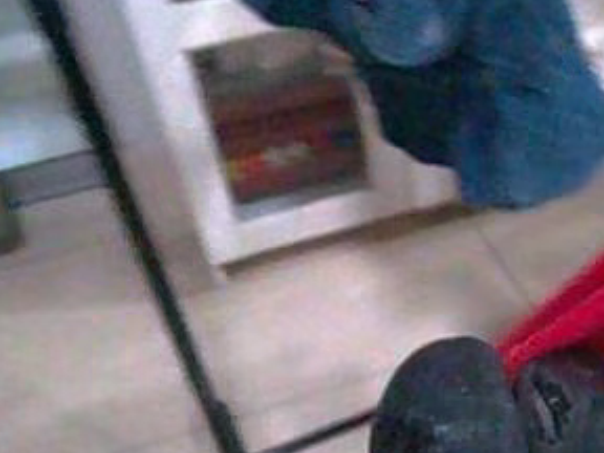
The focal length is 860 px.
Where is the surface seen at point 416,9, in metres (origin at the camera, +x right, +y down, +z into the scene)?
(0.094, -0.176, 0.709)

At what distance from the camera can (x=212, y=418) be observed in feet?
3.04

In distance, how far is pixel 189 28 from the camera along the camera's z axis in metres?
1.14

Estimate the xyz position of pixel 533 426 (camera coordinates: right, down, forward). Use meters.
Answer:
(0.021, 0.018, 0.073)

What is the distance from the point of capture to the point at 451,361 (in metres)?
0.08

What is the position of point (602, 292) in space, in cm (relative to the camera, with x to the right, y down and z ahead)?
(3.1, 0.7, 8.5)

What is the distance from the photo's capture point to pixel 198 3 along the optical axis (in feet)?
3.70

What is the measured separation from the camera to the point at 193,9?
3.703 ft

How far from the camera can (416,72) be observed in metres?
0.80

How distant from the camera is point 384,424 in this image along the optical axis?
0.264 ft

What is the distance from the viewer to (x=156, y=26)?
3.698 feet

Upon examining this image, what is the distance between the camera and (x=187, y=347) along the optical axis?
87.5cm
